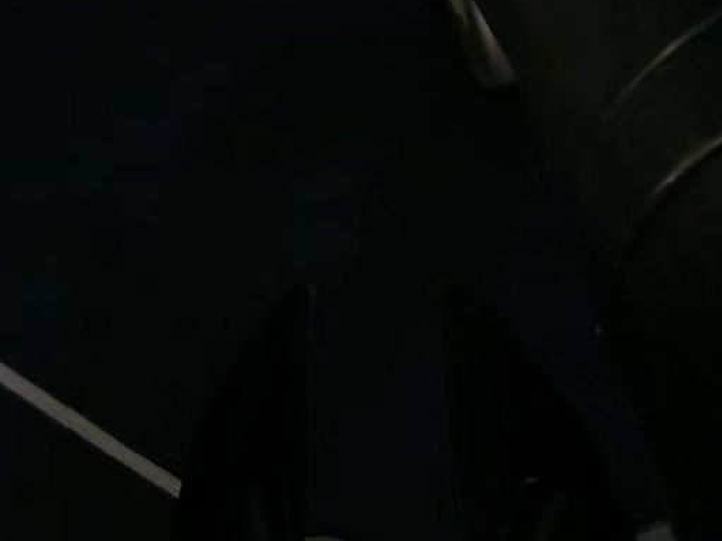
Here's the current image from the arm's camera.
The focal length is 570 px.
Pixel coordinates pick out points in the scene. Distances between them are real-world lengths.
The spot at pixel <293, 329> and the spot at pixel <264, 516> sit about 2.7cm from each other.
The spot at pixel <264, 516> lies at roughly 6.9cm from the camera.
The spot at pixel <293, 329> has a depth from the camera of 8.5cm.
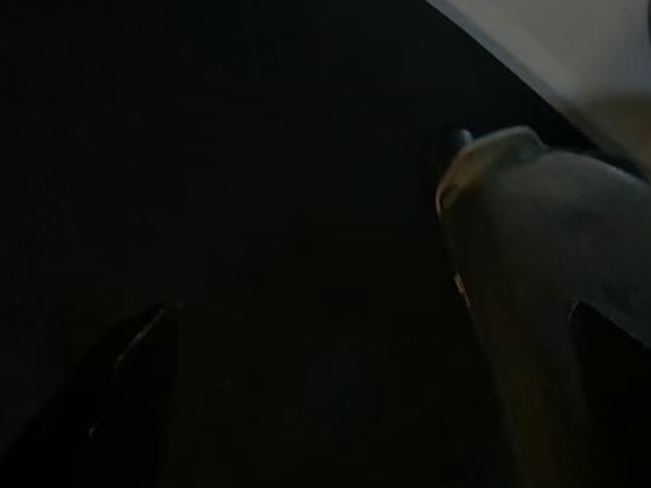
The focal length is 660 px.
The spot at pixel <646, 150> and the spot at pixel <284, 211> sit about 32.2cm from each other.
The spot at pixel <230, 103> lies at roughly 56.5cm from the camera.
The spot at pixel <284, 211> has a depth from the camera of 58.2cm.
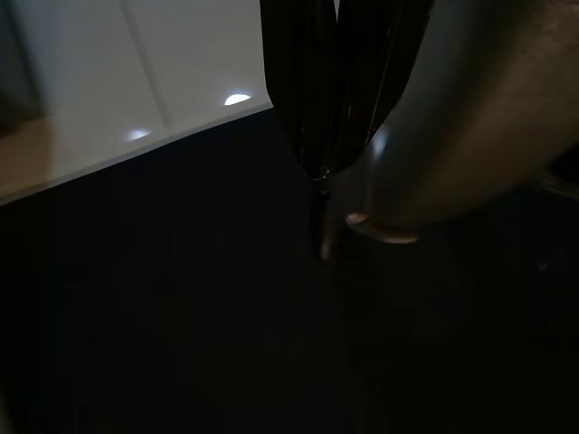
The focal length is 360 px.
The spot at pixel <380, 79> and the spot at pixel <306, 127> sit about 1.9cm from each other.
The spot at pixel <531, 127> lies at roughly 9.3cm from the camera.
The spot at pixel <292, 129> has a depth from the camera of 8.6cm.
